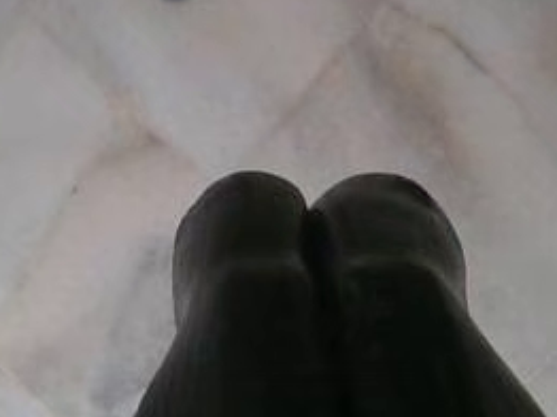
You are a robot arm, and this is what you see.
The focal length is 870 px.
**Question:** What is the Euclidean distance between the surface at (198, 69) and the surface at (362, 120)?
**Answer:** 14.3 cm.

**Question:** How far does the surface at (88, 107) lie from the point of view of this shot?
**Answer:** 74.2 cm.

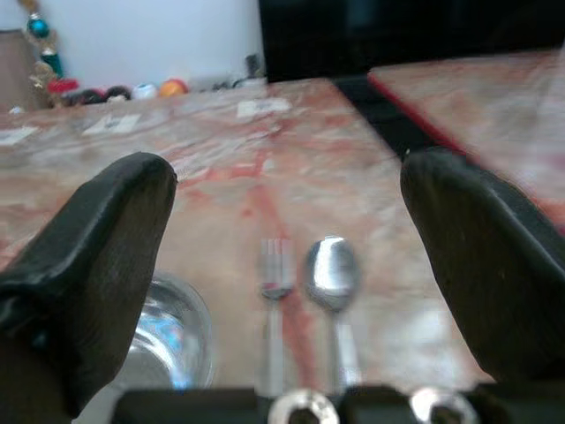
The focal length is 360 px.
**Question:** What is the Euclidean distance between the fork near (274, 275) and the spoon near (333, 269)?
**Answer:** 4.4 cm.

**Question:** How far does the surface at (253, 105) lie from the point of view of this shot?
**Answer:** 72.6 cm.

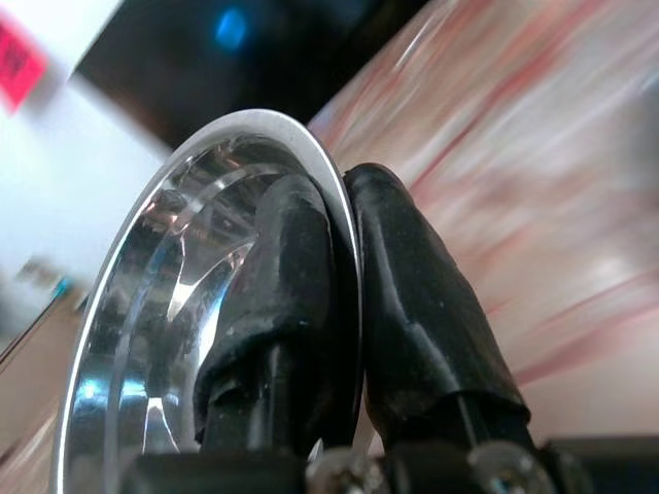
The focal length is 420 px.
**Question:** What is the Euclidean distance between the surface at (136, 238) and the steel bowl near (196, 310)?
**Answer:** 3.8 cm.

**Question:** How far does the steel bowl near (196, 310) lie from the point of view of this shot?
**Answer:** 17.0 cm.

